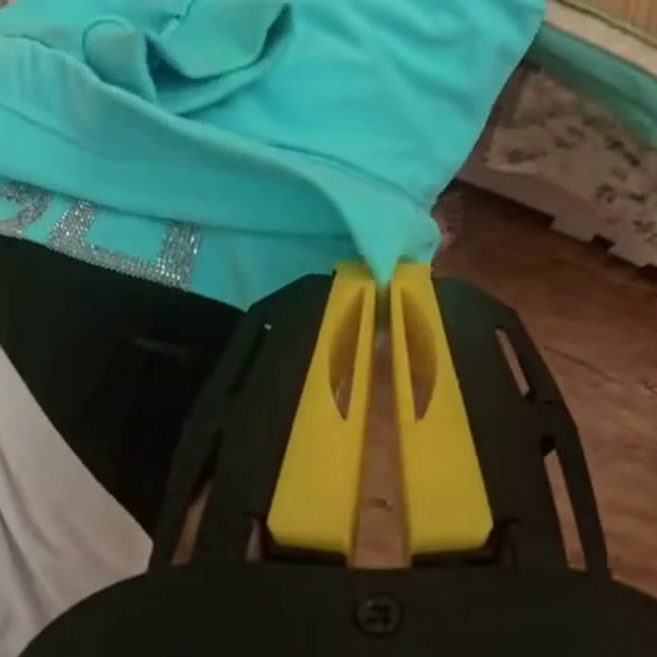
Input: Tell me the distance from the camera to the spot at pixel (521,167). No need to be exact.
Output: 21 inches
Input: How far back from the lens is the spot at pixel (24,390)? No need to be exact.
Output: 8 inches
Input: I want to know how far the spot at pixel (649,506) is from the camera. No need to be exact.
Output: 29 inches
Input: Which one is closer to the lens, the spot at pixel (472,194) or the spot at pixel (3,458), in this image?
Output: the spot at pixel (3,458)
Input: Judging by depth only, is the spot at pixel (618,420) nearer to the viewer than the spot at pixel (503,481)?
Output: no
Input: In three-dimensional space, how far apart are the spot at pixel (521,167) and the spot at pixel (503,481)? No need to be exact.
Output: 22 inches
